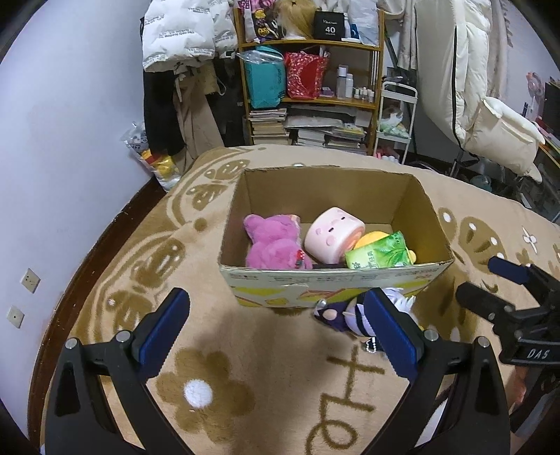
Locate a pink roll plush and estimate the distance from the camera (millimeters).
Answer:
(333,233), 263 millimeters

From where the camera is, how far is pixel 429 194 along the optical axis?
0.402 metres

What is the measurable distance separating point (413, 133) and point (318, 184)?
1313mm

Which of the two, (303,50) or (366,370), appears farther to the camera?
(303,50)

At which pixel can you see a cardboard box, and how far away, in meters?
(413,196), 0.255 meters

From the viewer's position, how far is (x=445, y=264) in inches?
6.79

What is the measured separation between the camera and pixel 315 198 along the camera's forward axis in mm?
300

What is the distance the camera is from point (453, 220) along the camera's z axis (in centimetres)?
33.9

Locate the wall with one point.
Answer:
(53, 158)

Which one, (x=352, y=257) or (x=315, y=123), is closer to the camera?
(x=352, y=257)

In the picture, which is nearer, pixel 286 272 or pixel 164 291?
pixel 286 272

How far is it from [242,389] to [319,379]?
87 mm

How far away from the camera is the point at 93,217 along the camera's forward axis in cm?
79.6

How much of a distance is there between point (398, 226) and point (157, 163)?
112.3 centimetres

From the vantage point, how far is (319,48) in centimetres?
74.5

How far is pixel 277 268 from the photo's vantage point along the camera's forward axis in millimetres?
208

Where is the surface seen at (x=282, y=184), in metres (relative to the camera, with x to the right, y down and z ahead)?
(0.007, -0.059, 0.283)

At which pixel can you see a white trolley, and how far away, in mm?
(397,116), 897 mm

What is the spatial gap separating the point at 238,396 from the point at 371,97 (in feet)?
4.049

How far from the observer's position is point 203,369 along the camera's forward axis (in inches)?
8.12

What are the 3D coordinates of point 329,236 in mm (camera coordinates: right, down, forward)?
(65, 10, 263)

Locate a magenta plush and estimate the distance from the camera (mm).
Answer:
(273, 242), 223 mm

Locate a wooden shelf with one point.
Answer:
(315,42)
